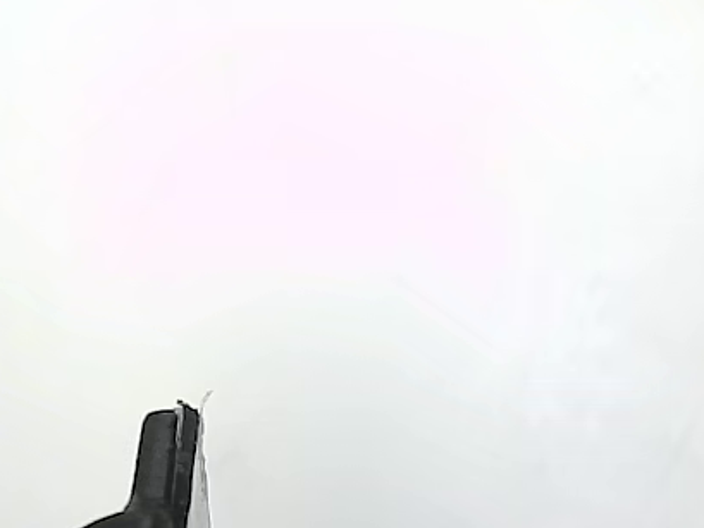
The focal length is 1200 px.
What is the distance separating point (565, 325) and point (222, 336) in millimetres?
88

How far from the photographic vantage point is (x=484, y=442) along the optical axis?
291 mm

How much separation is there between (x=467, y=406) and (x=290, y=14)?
0.396ft

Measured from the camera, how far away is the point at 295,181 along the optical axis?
315mm

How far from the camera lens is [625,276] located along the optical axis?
0.30 meters

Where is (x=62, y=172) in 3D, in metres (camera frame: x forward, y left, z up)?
(0.318, 0.079, 0.025)

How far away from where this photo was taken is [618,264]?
1.006 ft

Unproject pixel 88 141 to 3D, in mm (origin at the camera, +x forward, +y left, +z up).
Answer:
(320, 72, 34)

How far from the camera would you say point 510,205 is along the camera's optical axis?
312mm

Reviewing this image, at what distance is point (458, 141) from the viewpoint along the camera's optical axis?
317mm

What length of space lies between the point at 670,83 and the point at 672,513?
12.0 cm

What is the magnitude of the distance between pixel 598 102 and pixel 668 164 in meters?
0.03

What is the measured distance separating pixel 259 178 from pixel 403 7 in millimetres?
64

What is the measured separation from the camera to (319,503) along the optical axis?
0.29 m

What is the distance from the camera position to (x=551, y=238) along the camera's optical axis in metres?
0.31

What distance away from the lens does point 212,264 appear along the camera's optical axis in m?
0.31

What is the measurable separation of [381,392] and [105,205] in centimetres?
8.9

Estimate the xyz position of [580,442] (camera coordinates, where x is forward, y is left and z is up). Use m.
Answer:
(0.290, -0.057, -0.045)
